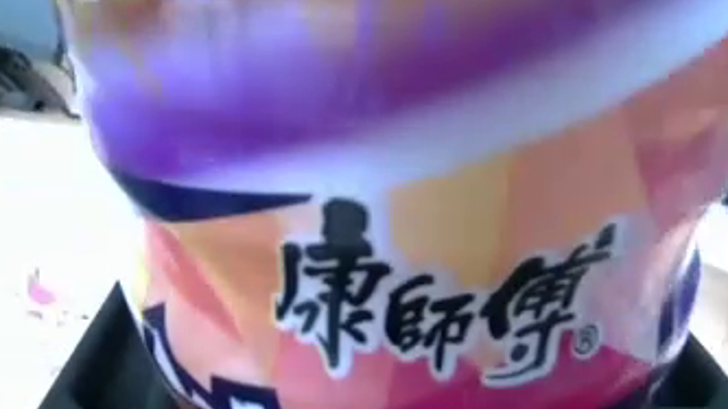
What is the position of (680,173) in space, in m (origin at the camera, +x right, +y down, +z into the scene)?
(0.027, -0.003, 0.062)

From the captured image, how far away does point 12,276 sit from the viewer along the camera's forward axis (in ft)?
1.680

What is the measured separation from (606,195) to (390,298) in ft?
0.064

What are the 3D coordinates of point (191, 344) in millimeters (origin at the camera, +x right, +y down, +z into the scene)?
(-17, 14, 70)

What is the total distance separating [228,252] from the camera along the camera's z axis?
62mm

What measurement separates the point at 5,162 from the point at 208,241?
576 mm

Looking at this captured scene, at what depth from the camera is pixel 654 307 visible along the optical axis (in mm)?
70

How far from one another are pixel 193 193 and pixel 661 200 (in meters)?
0.040

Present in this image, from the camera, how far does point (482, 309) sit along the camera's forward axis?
0.061 metres

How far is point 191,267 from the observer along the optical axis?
0.065 metres

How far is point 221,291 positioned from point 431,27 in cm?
3.0

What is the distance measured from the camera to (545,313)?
2.49 inches

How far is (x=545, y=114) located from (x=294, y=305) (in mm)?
26

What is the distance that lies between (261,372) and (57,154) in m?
0.557

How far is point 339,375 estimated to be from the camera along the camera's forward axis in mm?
64

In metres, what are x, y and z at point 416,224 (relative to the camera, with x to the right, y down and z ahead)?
(0.004, 0.002, 0.057)

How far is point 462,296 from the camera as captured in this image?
6.1 centimetres

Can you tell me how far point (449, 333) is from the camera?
2.44 inches
